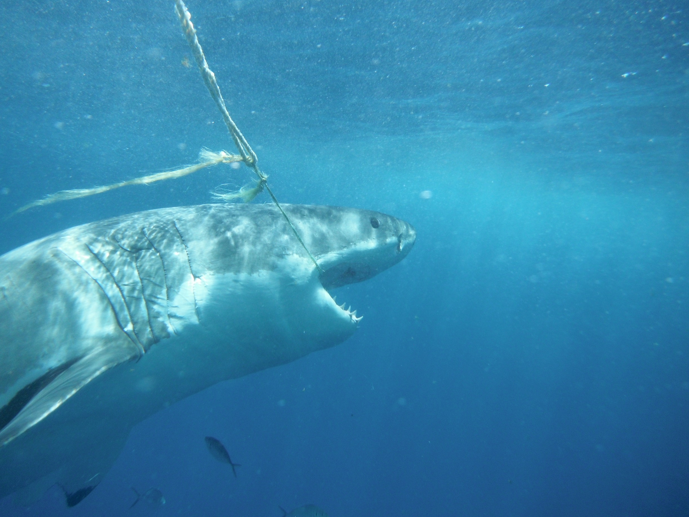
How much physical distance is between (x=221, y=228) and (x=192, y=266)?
43 cm

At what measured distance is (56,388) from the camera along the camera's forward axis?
1863 mm

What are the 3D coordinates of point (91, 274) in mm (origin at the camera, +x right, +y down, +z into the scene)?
(-1843, 119, 2545)

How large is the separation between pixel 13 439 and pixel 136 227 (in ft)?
5.86

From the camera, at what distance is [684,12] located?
8569mm

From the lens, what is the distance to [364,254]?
3.16 metres

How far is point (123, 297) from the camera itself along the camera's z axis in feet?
8.25

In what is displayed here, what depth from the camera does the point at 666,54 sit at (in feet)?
34.8

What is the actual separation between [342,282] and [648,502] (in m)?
24.9

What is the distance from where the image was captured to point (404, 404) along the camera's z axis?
2121cm

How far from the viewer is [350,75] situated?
45.2 feet

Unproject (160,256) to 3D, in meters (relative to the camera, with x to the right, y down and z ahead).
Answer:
(-1.41, -0.01, 2.68)

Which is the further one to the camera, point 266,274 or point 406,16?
point 406,16

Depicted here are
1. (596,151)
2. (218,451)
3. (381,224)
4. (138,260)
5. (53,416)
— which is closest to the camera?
(53,416)

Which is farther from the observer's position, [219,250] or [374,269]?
[374,269]

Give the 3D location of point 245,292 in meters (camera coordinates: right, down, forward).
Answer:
(-0.76, 0.26, 2.69)

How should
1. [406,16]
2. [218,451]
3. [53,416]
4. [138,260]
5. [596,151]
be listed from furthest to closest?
1. [596,151]
2. [406,16]
3. [218,451]
4. [138,260]
5. [53,416]

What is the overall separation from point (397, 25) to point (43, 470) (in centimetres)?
1179

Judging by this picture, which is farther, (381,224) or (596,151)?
(596,151)

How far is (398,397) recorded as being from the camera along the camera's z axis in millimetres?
21661

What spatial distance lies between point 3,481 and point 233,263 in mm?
2625

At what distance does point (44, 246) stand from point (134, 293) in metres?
0.92

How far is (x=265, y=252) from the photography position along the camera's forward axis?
2766mm
